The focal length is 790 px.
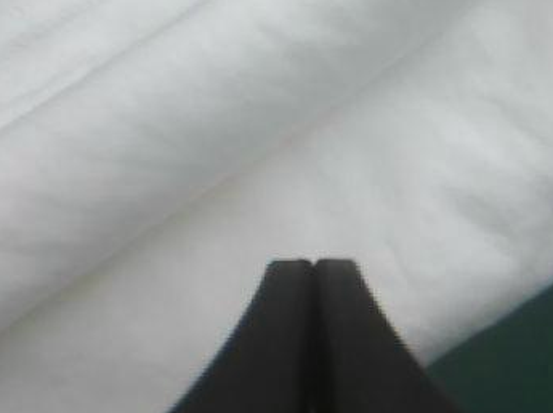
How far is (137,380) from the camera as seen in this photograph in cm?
20.7

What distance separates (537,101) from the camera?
19.5cm

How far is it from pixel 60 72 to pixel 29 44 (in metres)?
0.01

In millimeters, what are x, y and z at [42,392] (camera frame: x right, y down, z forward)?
(-57, 45, 206)

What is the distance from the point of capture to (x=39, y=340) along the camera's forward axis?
0.672 feet

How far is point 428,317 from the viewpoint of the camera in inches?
7.96

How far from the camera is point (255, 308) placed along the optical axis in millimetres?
101

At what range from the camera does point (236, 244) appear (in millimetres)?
203

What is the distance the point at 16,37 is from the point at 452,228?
0.390ft

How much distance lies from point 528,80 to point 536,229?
38mm

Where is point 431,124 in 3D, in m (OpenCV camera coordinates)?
(0.040, -0.021, 0.200)

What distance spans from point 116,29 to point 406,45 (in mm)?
73

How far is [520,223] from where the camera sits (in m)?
0.20

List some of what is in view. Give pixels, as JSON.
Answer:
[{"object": "T-shirt", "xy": [287, 82]}]

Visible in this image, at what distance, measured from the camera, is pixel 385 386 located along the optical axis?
0.08 meters
